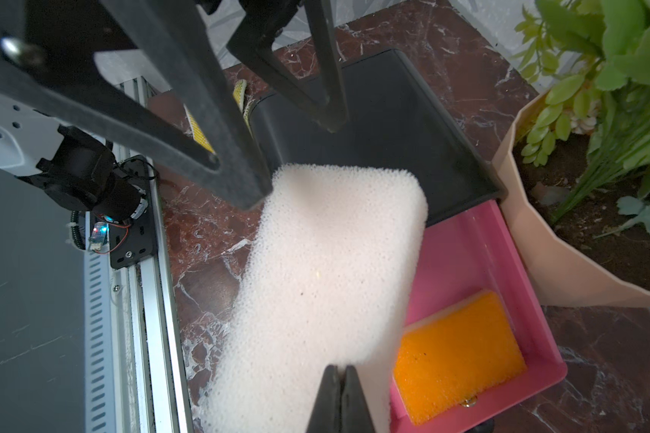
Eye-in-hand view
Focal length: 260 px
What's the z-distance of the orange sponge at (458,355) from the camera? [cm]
about 22.8 cm
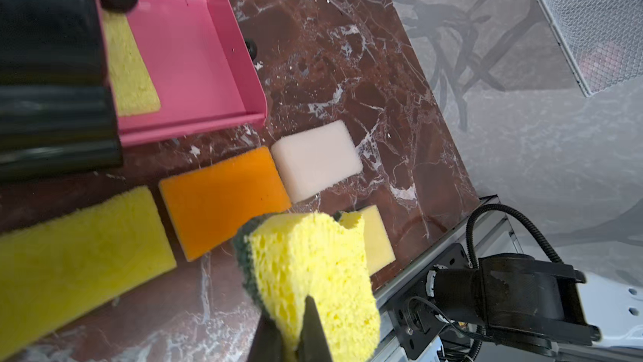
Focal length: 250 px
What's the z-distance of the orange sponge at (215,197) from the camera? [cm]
about 24.2 cm
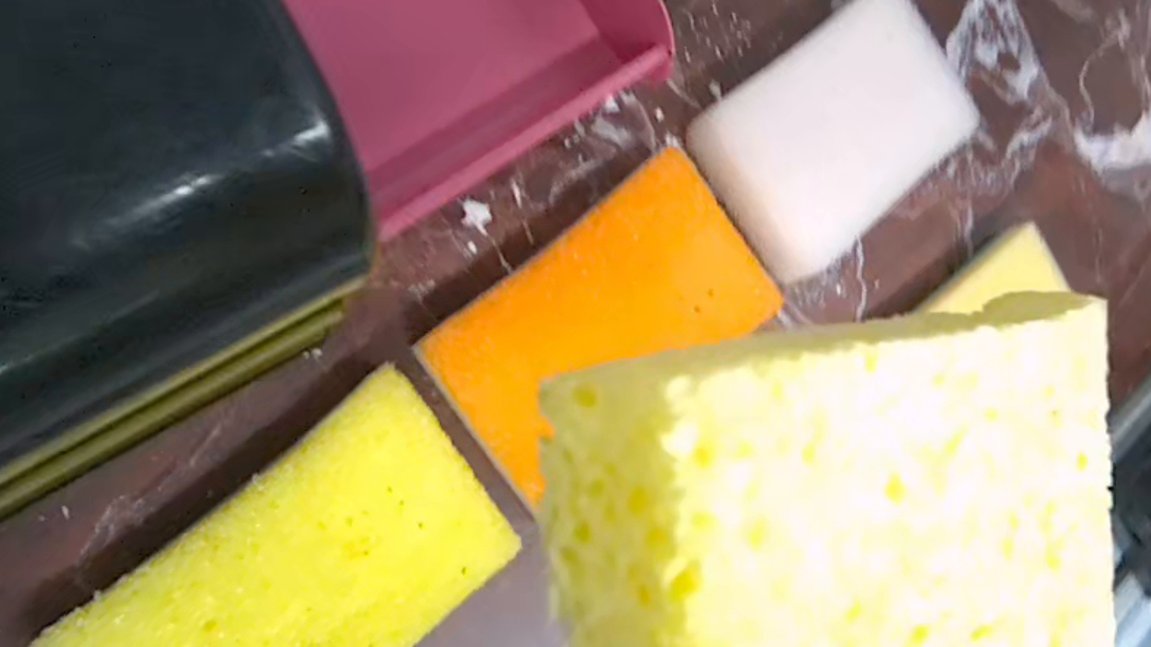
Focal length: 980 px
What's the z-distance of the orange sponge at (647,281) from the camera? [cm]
about 34.5 cm
